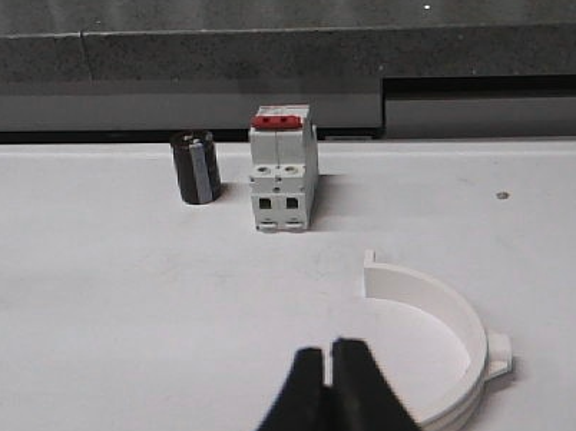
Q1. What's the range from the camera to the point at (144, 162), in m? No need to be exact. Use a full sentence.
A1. The point at (144, 162) appears at a camera distance of 0.57 meters.

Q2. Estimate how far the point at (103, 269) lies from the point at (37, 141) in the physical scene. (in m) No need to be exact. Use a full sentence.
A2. The straight-line distance between the point at (37, 141) and the point at (103, 269) is 0.23 meters.

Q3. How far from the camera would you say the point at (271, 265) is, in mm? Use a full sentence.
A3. The camera is separated from the point at (271, 265) by 436 millimeters.

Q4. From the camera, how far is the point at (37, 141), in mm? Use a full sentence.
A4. Along the camera's viewing axis, the point at (37, 141) is 627 millimeters out.

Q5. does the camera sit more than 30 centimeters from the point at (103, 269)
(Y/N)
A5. Y

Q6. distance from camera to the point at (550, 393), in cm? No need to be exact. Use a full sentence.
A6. The range from the camera to the point at (550, 393) is 33 centimeters.

